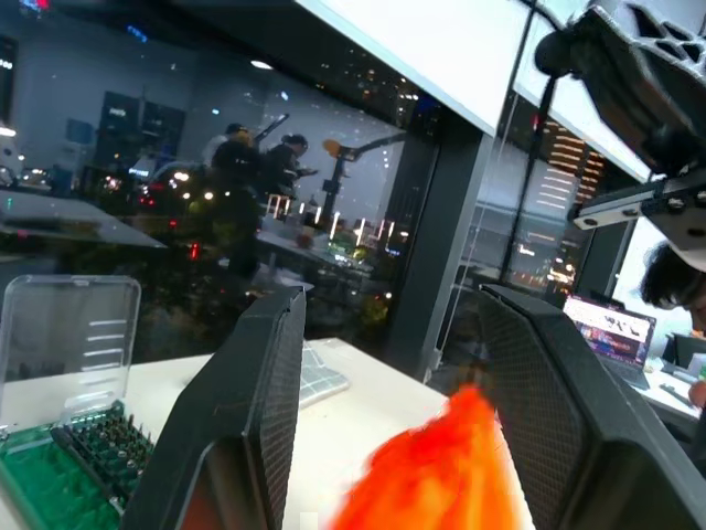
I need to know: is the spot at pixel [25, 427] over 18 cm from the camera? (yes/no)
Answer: yes
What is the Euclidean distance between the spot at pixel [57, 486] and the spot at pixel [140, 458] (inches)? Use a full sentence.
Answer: The straight-line distance between the spot at pixel [57, 486] and the spot at pixel [140, 458] is 2.4 in.
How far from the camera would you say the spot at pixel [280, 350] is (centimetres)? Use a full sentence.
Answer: In this image, the depth of the spot at pixel [280, 350] is roughly 7.4 cm.
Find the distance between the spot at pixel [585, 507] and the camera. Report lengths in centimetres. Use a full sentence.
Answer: The spot at pixel [585, 507] appears at a camera distance of 6.5 cm.
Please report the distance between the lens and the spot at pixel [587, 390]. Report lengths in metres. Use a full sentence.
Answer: The range from the camera to the spot at pixel [587, 390] is 0.063 m.
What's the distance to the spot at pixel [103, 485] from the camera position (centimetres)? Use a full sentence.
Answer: The spot at pixel [103, 485] sits 33.5 cm from the camera.
